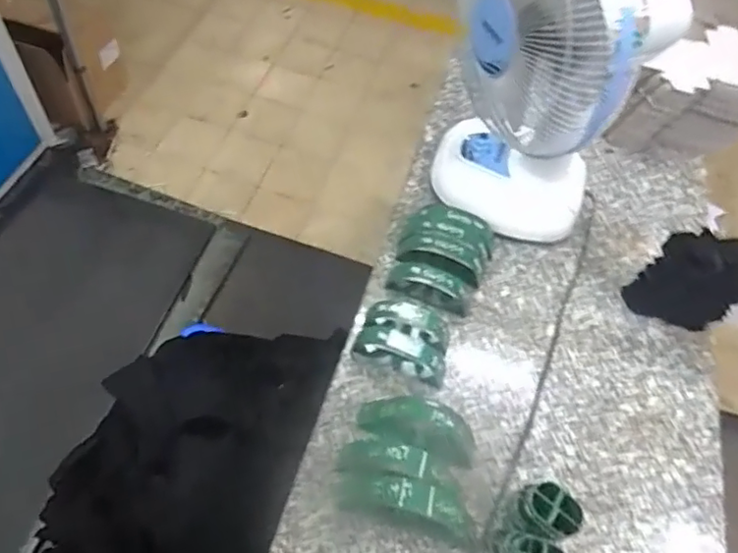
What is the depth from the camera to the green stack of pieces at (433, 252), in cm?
93.8
